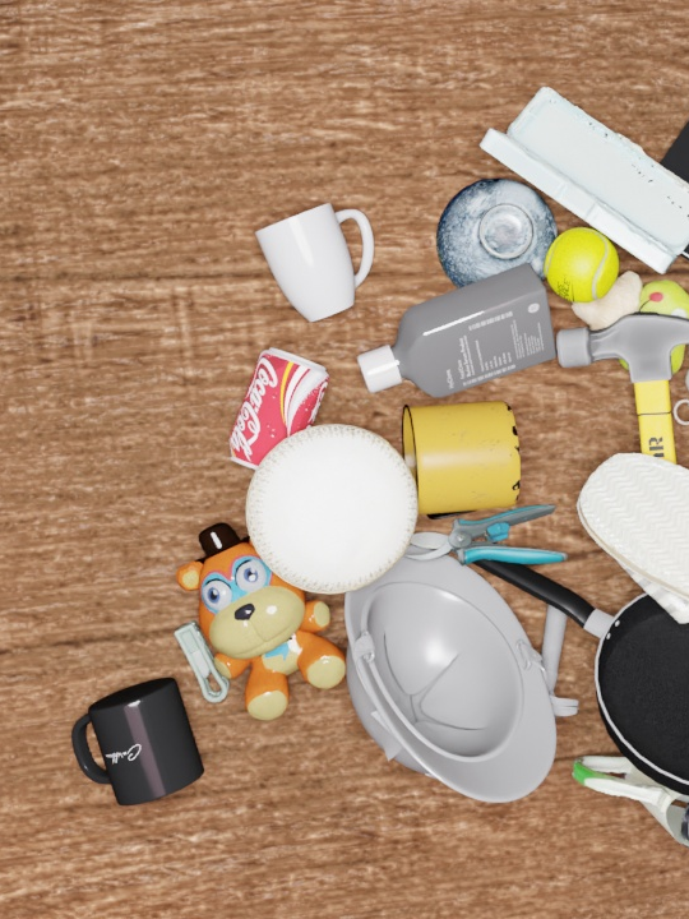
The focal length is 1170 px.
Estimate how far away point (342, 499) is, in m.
0.983
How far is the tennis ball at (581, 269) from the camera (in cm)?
104.3
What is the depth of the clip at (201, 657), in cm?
105.7
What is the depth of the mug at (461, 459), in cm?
105.0
